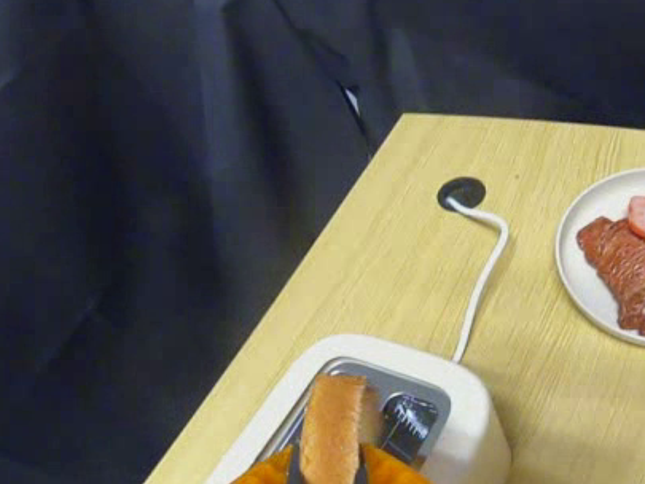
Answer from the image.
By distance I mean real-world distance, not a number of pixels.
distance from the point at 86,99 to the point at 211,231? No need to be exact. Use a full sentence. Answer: The point at 86,99 and the point at 211,231 sit about 35 cm from each other.
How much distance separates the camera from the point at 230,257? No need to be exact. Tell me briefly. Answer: The point at 230,257 sits 95 cm from the camera.
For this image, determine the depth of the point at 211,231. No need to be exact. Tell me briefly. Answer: The point at 211,231 is at a depth of 91 cm.
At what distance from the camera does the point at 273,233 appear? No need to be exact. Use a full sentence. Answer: In this image, the depth of the point at 273,233 is roughly 97 cm.
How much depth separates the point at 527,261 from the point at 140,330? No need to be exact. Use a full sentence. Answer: The depth offset of the point at 140,330 relative to the point at 527,261 is 38 cm.
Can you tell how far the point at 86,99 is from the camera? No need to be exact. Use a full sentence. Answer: The picture puts the point at 86,99 at a depth of 68 cm.
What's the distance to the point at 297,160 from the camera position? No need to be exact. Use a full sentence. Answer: The point at 297,160 lies at roughly 96 cm from the camera.
